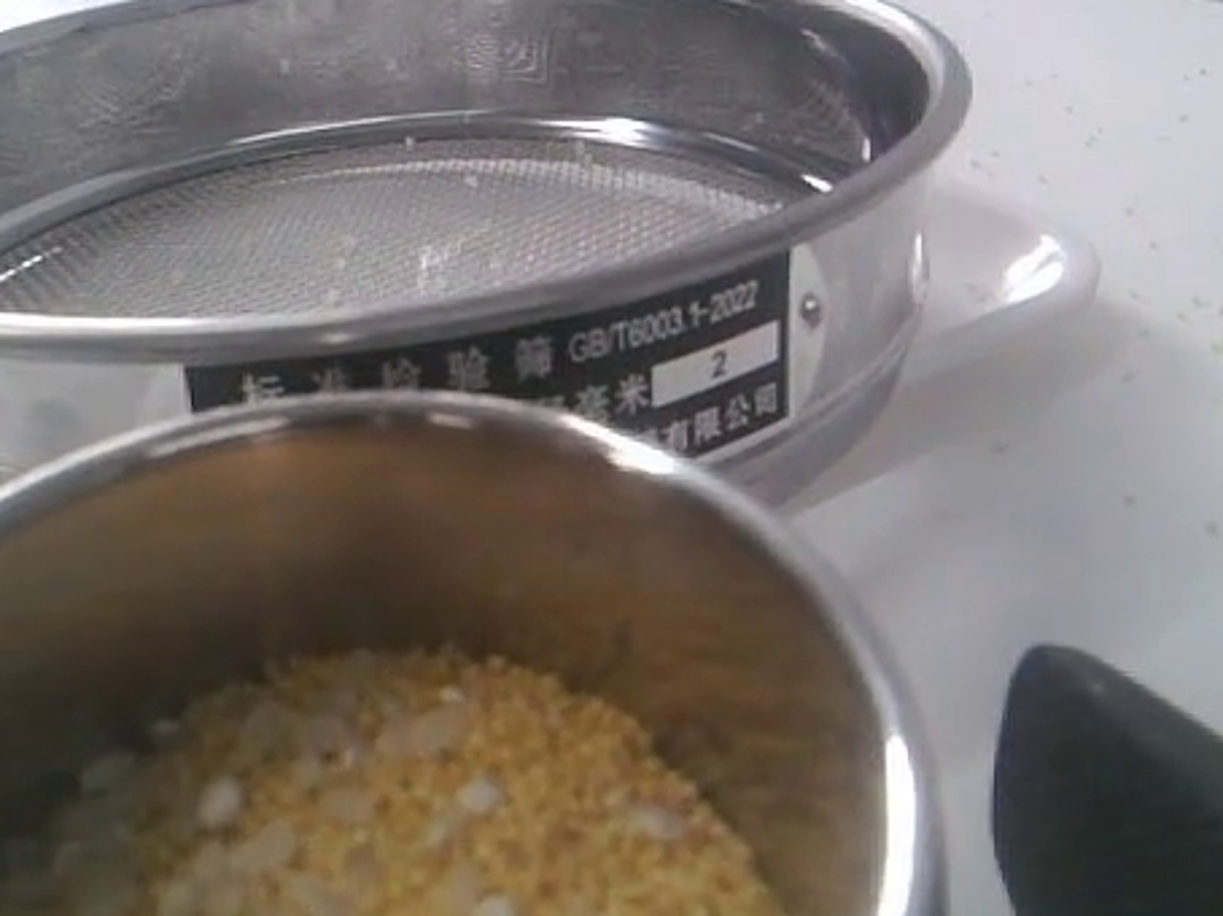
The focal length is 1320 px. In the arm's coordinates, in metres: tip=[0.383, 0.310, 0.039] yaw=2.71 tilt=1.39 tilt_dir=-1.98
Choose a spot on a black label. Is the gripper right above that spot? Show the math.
Black label: at (682, 370)
Going straight down, the gripper lands at: (468, 721)
Offset right in the image: about 0.027 m
Offset up in the image: about 0.052 m
Image right, in the arm's axes = (cos(yaw), sin(yaw)) = (cos(2.71), sin(2.71)) = (-0.908, 0.418)
Image up, in the arm's axes = (-sin(yaw), cos(yaw)) = (-0.418, -0.908)
Move = offset right * image right + offset up * image up = 0.027 * (-0.908, 0.418) + 0.052 * (-0.418, -0.908) = (-0.046, -0.036) m
Target = tip + move = (0.383, 0.310) + (-0.046, -0.036) = (0.337, 0.274) m
Length of the move = sqrt((-0.046)^2 + (-0.036)^2) = 0.058 m
Lined up (within 0.02 m)? 0.058 >= 0.02, so no
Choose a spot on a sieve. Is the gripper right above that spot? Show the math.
Sieve: at (618, 195)
Going straight down, the gripper lands at: (468, 721)
Offset right in the image: about 0.032 m
Offset up in the image: about 0.203 m
Image right, in the arm's axes = (cos(yaw), sin(yaw)) = (cos(2.71), sin(2.71)) = (-0.908, 0.418)
Image up, in the arm's axes = (-sin(yaw), cos(yaw)) = (-0.418, -0.908)
Move = offset right * image right + offset up * image up = 0.032 * (-0.908, 0.418) + 0.203 * (-0.418, -0.908) = (-0.114, -0.171) m
Target = tip + move = (0.383, 0.310) + (-0.114, -0.171) = (0.269, 0.139) m
Length of the move = sqrt((-0.114)^2 + (-0.171)^2) = 0.206 m
Lined up (within 0.02 m)? 0.206 >= 0.02, so no
